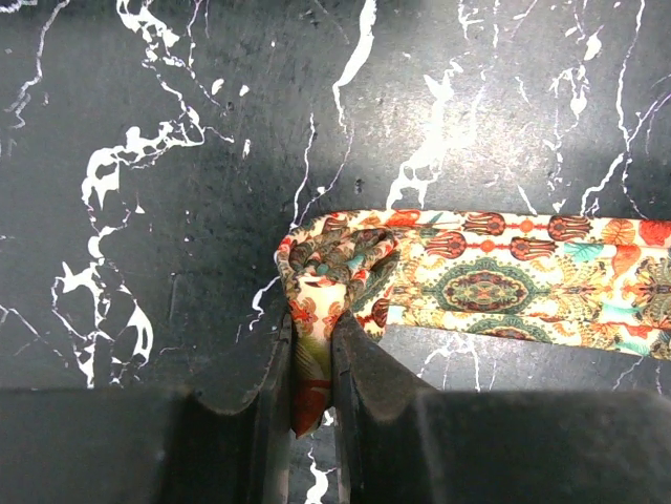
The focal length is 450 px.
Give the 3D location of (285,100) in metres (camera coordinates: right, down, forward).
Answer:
(-0.021, -0.064, 0.192)

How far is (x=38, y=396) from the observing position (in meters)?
0.03

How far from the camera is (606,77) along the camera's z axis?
187 millimetres

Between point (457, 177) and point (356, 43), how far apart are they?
0.07 meters

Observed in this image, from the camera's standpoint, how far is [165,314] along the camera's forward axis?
0.690ft

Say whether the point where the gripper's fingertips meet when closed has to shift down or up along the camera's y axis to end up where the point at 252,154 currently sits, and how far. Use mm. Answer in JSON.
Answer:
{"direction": "up", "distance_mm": 61}

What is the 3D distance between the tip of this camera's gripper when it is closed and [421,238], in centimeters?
6.5

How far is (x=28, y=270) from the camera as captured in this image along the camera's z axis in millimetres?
208

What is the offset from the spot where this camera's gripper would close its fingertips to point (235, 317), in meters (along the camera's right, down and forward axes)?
(-0.039, 0.011, 0.060)

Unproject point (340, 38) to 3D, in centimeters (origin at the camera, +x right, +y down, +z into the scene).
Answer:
(0.2, -8.8, 18.7)

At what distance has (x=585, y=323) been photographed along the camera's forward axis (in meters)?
0.20

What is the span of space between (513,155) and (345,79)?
7.8 centimetres

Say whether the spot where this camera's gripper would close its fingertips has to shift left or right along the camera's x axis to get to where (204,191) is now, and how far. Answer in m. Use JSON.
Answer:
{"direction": "left", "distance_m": 0.050}

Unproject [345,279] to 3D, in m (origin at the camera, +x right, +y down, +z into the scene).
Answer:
(0.003, 0.008, 0.125)

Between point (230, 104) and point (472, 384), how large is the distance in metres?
0.17

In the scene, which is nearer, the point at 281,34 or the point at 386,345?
the point at 281,34

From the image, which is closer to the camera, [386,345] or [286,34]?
[286,34]

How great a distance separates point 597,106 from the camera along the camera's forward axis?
18.9cm

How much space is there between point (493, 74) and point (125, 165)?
162 mm

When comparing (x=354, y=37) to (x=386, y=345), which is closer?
(x=354, y=37)

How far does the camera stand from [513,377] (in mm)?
211

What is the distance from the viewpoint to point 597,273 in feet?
0.62

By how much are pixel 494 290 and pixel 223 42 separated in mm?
154

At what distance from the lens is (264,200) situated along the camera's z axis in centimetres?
19.9

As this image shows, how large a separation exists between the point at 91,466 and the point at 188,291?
0.610 feet
